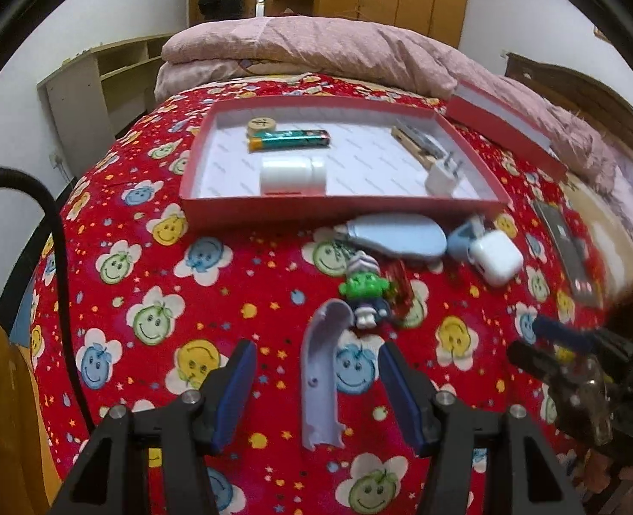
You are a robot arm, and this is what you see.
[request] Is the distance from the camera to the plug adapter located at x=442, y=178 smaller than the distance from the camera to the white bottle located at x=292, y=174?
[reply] Nope.
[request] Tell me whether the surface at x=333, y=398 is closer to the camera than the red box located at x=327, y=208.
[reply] Yep.
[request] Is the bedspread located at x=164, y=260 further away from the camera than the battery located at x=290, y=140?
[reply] Nope.
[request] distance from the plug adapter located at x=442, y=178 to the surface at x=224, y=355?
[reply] Approximately 0.22 m.
